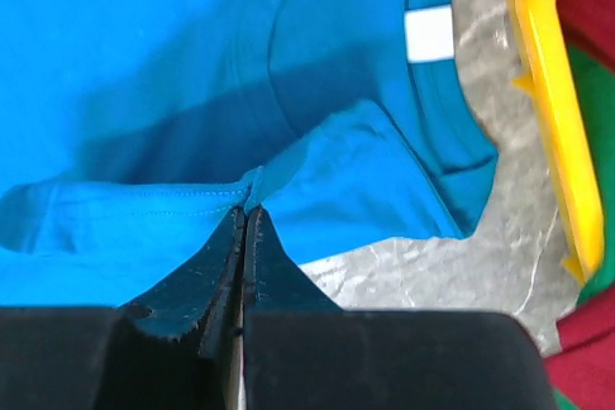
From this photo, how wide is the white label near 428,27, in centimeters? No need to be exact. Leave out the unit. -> 2
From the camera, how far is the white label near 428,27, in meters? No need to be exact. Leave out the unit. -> 0.26
